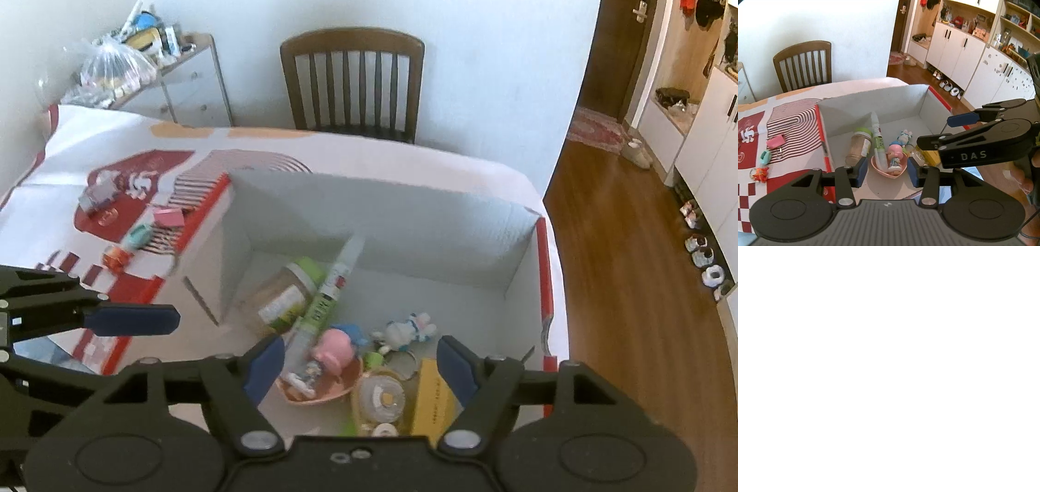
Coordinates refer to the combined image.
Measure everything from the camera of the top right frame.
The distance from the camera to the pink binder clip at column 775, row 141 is 26.1cm.
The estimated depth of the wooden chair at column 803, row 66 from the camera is 86.9cm.
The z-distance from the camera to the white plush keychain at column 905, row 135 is 33.8cm.
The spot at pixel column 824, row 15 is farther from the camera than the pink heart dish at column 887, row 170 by 41.0cm.
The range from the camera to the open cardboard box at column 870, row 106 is 31.3cm.
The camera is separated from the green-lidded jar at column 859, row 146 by 26.9cm.
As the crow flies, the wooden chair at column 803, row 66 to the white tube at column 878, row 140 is 98.0cm.
